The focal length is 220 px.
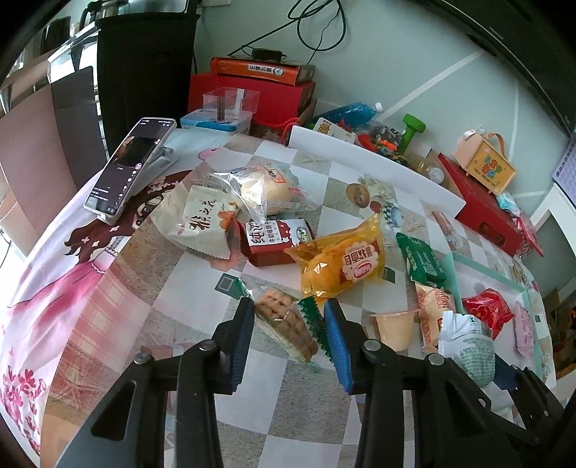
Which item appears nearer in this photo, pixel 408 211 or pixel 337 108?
pixel 408 211

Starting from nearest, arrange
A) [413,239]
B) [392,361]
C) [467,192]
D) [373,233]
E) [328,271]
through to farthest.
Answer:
1. [392,361]
2. [328,271]
3. [373,233]
4. [413,239]
5. [467,192]

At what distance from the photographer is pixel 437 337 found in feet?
0.549

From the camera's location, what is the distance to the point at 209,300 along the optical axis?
18.3 centimetres

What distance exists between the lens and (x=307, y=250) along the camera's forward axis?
18.8cm

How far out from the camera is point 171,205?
209 millimetres

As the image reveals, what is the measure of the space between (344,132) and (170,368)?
547 millimetres

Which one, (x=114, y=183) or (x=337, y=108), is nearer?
(x=114, y=183)

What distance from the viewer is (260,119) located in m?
0.468

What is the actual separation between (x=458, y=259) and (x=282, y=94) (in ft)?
1.591

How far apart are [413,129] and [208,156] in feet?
1.865

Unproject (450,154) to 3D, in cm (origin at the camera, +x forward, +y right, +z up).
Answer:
(54.9, 55.4, 31.5)

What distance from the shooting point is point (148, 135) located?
0.235 meters

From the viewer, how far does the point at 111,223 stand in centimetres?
20.2

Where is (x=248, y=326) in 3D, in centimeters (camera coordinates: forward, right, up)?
(10.4, -1.9, -3.9)

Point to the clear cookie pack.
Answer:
(286, 326)

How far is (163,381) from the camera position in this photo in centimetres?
6.4

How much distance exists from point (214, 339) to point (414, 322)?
218 millimetres
